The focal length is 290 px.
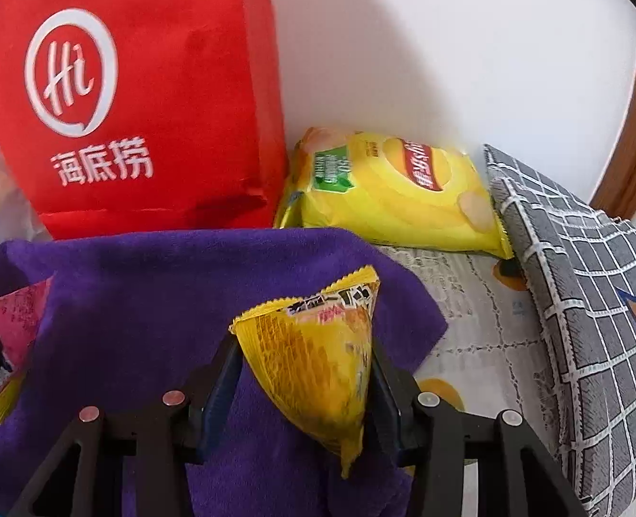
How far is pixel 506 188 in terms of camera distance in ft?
0.601

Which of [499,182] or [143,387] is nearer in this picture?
[143,387]

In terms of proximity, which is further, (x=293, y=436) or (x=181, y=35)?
(x=293, y=436)

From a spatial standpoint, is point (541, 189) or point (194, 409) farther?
point (541, 189)

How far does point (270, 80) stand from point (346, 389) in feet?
0.551

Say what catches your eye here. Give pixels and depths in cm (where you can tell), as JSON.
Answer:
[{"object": "small yellow snack packet", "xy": [319, 364], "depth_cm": 7.9}, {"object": "grey checked cloth", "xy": [581, 306]}, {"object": "yellow chips bag", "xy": [395, 192], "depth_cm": 19.5}, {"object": "pink packet", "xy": [5, 325]}]

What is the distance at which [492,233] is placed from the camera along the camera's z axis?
7.87 inches

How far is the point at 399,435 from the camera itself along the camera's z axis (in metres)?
0.064

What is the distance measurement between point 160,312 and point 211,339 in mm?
43

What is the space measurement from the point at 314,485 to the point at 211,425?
72mm

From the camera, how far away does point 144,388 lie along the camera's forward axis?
0.439ft

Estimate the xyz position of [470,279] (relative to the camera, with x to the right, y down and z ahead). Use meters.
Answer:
(0.113, 0.014, 0.196)

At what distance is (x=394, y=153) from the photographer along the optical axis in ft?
0.700

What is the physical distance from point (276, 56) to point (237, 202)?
0.122 m

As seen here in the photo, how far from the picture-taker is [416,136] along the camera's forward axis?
0.260 meters

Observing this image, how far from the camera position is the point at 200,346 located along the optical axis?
0.508ft

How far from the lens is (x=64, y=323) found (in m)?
0.154

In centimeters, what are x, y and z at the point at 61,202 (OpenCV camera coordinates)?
(-19.9, -4.7, 16.1)
